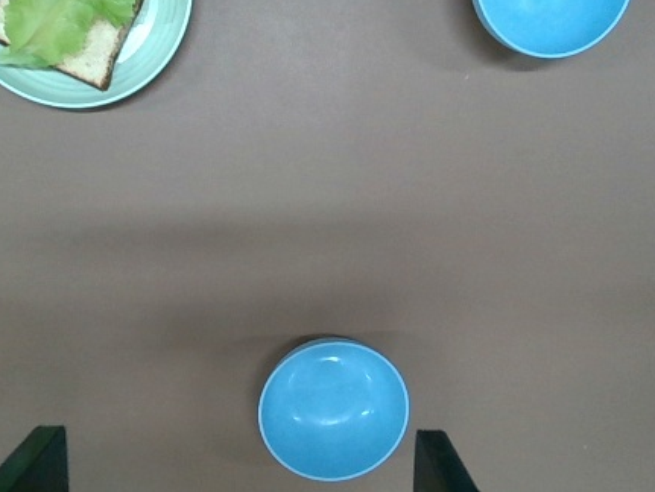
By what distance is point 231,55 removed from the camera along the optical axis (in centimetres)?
50.1

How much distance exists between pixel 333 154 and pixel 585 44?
22.8cm

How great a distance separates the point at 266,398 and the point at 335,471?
89 mm

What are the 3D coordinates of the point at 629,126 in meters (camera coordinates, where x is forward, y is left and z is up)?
(0.566, -0.281, 0.112)

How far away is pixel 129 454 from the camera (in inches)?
22.33

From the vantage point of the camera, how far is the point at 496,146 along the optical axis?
0.55 m

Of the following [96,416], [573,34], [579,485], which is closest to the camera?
[573,34]

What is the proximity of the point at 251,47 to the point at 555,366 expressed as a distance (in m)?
0.43

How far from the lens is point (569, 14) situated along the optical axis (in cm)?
52.3

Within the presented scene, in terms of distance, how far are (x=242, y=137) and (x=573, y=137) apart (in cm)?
30.7

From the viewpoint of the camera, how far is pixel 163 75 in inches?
19.55

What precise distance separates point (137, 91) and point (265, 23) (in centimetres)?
12.6

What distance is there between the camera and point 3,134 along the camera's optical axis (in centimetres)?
48.6

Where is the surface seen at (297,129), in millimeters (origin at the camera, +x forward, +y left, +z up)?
(523, 28, 104)

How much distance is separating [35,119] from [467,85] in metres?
0.38

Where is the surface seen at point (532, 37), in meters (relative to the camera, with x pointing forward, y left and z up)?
(0.522, -0.179, 0.184)

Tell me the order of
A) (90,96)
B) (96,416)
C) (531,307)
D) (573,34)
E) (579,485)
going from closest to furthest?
1. (90,96)
2. (573,34)
3. (96,416)
4. (531,307)
5. (579,485)

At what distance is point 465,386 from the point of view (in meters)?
0.60

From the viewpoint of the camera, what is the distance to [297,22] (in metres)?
0.50

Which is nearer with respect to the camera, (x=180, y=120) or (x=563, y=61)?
(x=180, y=120)

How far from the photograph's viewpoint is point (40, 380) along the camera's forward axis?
0.54m

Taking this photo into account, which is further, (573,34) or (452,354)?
(452,354)
